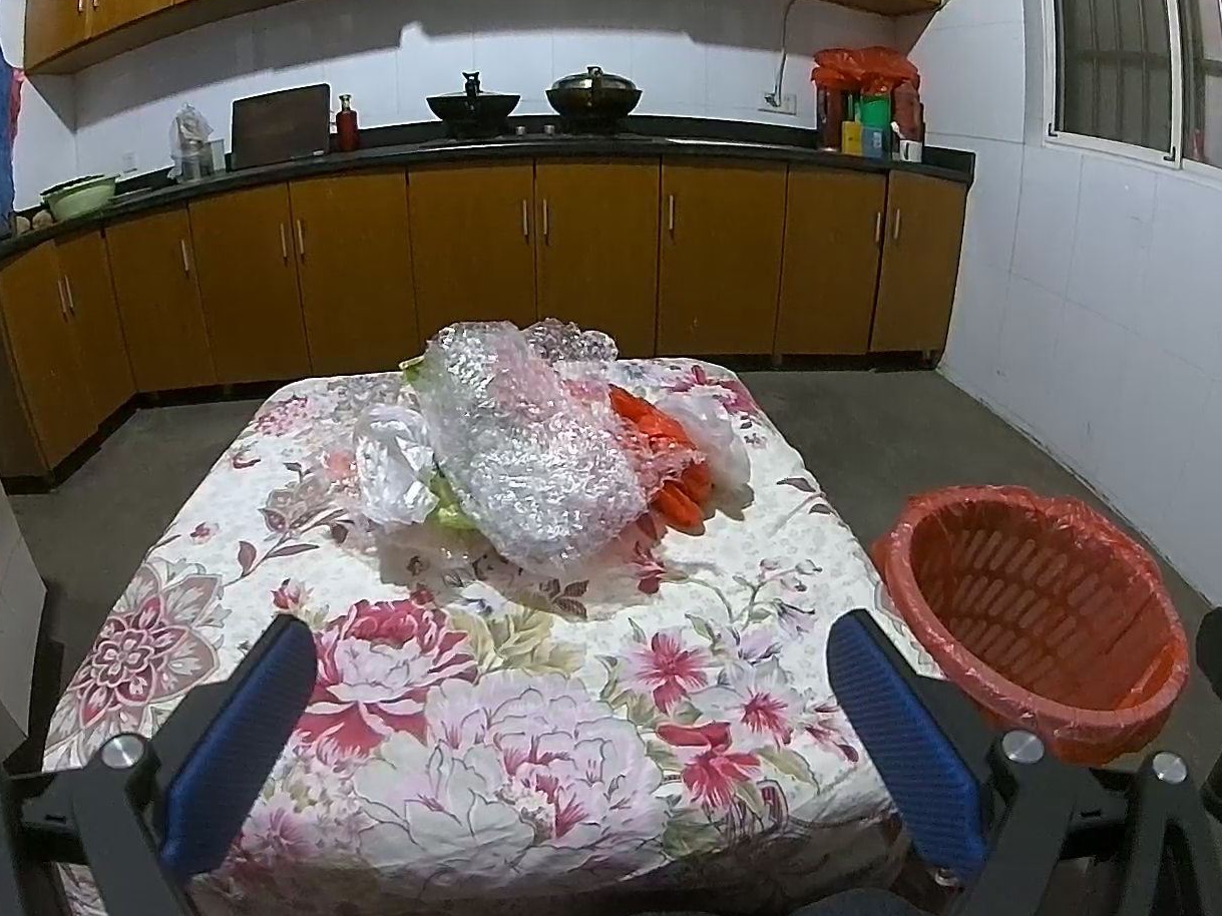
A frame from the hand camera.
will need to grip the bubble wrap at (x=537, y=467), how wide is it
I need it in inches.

roughly 4.7 in

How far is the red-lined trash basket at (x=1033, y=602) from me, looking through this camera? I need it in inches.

roughly 18.2 in

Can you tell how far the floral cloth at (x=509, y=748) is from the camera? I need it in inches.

roughly 11.1 in

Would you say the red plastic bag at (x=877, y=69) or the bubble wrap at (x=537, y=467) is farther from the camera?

the red plastic bag

